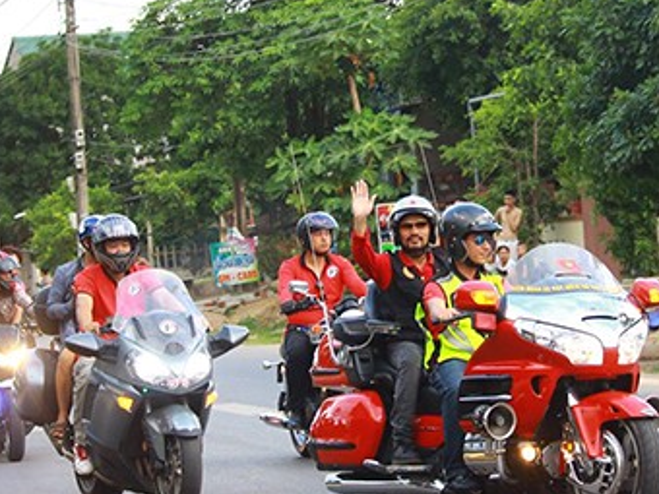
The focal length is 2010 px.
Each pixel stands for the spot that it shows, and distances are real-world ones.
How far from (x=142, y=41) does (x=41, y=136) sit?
26143 millimetres

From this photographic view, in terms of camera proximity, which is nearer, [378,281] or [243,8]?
[378,281]

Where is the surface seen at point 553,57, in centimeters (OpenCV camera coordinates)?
(347, -294, 3098)

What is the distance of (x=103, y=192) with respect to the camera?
217 ft

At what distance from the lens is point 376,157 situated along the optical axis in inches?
1871

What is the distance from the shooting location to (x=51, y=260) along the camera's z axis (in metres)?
66.4

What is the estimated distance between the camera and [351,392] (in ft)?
35.7

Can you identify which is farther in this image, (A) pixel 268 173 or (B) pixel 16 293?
(A) pixel 268 173

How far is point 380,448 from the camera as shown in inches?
399

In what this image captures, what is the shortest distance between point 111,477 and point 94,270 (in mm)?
1498

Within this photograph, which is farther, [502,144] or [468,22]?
[468,22]

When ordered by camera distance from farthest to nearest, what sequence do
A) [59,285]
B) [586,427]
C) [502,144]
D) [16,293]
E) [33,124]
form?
1. [33,124]
2. [502,144]
3. [16,293]
4. [59,285]
5. [586,427]

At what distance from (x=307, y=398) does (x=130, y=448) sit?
2.98 meters

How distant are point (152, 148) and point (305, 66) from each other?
14.8 m

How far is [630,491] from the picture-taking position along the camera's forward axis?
29.4ft

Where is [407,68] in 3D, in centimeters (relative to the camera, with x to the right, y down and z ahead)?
(190, -432, 4861)

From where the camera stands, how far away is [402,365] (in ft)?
32.9

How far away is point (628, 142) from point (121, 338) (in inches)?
510

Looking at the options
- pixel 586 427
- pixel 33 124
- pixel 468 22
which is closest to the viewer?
pixel 586 427

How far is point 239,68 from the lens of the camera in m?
52.1

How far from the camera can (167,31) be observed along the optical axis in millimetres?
54735

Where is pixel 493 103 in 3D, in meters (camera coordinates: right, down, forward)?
(2.91, -2.55, 35.54)

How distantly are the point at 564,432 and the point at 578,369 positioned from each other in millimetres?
361
